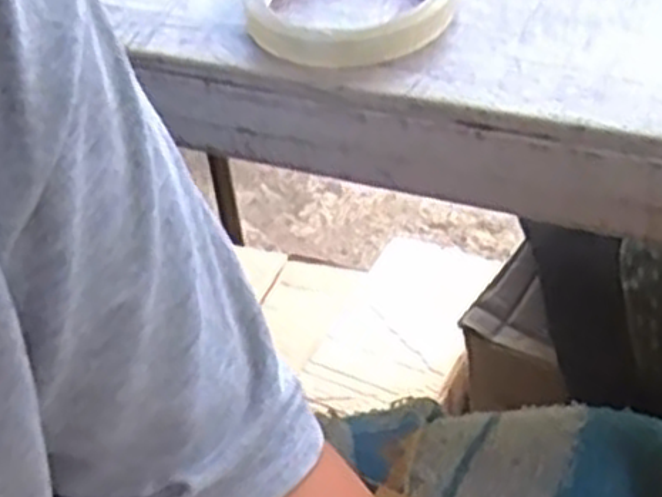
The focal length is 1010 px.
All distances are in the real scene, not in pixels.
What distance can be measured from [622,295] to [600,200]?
27.7 cm

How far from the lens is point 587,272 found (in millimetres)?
651

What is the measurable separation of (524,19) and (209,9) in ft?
0.455

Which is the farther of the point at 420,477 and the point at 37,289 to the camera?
the point at 420,477

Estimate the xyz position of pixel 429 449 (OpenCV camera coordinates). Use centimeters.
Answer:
(4.5, 9.2, 46.2)

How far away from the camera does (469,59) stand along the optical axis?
40.5cm

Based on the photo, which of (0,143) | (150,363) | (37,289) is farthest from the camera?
(150,363)

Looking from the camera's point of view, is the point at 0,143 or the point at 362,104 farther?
the point at 362,104

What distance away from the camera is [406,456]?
1.489 feet

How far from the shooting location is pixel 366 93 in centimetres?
39.9

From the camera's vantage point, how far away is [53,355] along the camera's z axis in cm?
26.1

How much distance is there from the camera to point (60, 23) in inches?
8.95

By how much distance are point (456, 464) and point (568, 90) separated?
177 mm

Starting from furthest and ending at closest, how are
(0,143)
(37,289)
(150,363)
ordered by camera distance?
(150,363) → (37,289) → (0,143)

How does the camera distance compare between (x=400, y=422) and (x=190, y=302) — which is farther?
(x=400, y=422)

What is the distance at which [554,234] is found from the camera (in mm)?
657

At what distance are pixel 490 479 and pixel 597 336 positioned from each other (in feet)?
0.761

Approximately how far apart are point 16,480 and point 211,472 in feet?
0.229

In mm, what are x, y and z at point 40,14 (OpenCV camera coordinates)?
(-65, -52, 225)

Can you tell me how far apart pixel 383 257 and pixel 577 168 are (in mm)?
700

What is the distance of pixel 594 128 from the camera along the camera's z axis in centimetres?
37.3

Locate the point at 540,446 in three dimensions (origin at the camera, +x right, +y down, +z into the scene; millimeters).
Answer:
(97, 91, 466)

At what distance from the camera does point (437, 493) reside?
1.462 ft
